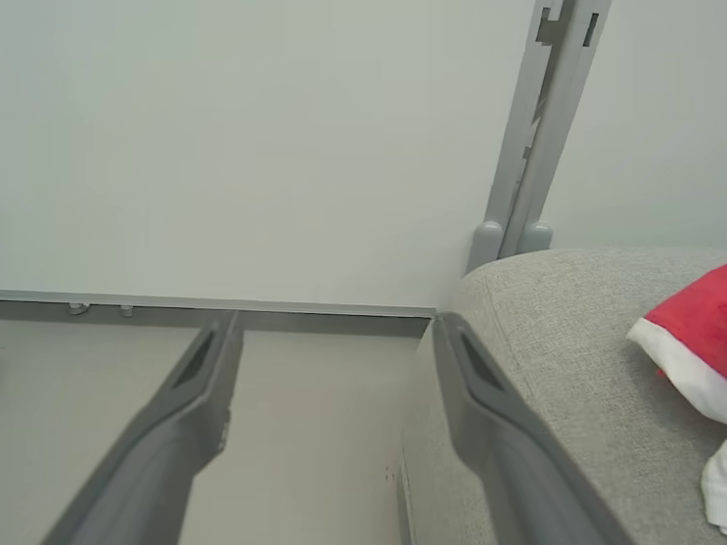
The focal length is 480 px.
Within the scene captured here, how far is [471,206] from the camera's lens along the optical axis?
26.89 inches

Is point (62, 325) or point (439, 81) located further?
point (62, 325)

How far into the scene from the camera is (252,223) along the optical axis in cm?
67.9

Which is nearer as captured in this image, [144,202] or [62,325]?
[144,202]

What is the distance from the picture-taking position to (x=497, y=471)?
7.5cm

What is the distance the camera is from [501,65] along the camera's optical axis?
0.58 m

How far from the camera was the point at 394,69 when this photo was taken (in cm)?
57.9

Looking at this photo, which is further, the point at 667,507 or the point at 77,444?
the point at 77,444

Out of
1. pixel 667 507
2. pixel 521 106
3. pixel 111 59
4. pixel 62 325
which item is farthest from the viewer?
pixel 62 325

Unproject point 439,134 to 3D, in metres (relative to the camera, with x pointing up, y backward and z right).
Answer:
(0.174, -0.624, 0.095)

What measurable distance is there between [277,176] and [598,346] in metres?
0.45

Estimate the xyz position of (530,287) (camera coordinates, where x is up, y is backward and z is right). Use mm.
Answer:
(-12, -384, 128)

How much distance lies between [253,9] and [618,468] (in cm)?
54.4

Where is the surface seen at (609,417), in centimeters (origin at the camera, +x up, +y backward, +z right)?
(-8.0, -27.5, 13.5)

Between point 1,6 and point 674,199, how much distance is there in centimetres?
87.7

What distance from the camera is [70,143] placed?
59.9cm

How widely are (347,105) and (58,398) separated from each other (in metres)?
0.58

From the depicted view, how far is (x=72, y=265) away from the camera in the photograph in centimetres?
70.3

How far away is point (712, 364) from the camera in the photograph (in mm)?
242

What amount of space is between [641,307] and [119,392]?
65.9 cm

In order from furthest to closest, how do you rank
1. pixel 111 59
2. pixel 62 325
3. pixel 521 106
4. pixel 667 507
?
1. pixel 62 325
2. pixel 521 106
3. pixel 111 59
4. pixel 667 507

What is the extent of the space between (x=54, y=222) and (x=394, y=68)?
1.709 ft

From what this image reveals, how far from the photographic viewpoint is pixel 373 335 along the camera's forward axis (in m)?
0.83
